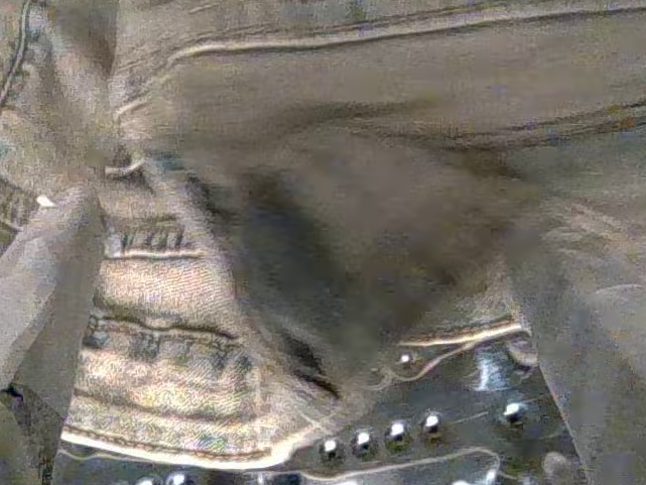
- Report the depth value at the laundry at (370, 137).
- About 18.8 centimeters
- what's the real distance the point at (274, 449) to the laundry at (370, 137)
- About 9.5 centimeters
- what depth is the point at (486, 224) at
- About 18.2 centimeters
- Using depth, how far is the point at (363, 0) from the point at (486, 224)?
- About 6.9 centimeters
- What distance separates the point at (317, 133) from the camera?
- About 18.7 centimeters
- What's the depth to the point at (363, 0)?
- About 18.1 centimeters
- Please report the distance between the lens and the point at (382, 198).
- About 18.4 centimeters
